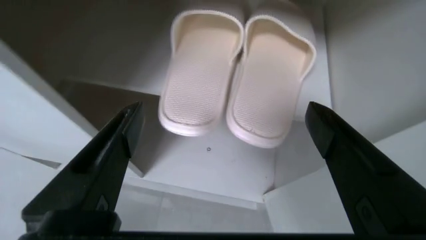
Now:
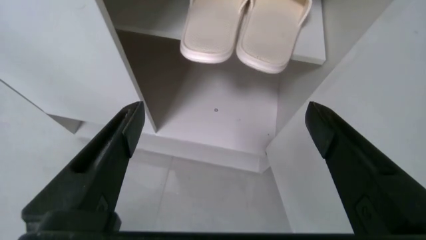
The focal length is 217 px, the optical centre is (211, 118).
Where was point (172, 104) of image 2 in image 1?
[159, 143]
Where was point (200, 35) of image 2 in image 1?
[182, 98]
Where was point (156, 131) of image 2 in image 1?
[141, 175]
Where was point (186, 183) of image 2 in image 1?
[177, 222]
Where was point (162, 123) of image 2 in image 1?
[146, 168]
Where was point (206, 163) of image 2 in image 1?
[199, 198]
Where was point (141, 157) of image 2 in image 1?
[129, 192]
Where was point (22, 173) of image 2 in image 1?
out of view
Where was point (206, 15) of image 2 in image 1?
[190, 70]
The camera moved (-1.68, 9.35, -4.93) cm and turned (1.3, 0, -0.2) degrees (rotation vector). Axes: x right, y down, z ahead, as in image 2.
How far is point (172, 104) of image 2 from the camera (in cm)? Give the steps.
Same point in image 1: (159, 143)
Lens distortion: small
With the camera's turn undone = (159, 143) rotated by (-1.3, 0, 0.2) degrees = (159, 148)
Disparity in y = 148 − 104 = 44 px
Pixels from centre = 148 − 118 = 30 px
Depth = (focal length × move down − pixels from centre × move ahead) ÷ disparity = (217 × 9.35 − 30 × (-4.93)) ÷ 44 = (2028.95 − (-147.9)) ÷ 44 = 2176.85 ÷ 44 = 49.5 cm
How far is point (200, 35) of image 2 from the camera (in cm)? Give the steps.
Same point in image 1: (182, 98)
Lens distortion: small
With the camera's turn undone = (182, 98) rotated by (-1.3, 0, 0.2) degrees = (182, 103)
Disparity in y = 103 − 35 = 68 px
Pixels from centre = 103 − 118 = -15 px
Depth = (focal length × move down − pixels from centre × move ahead) ÷ disparity = (217 × 9.35 − (-15) × (-4.93)) ÷ 68 = (2028.95 − 73.95) ÷ 68 = 1955 ÷ 68 = 28.8 cm
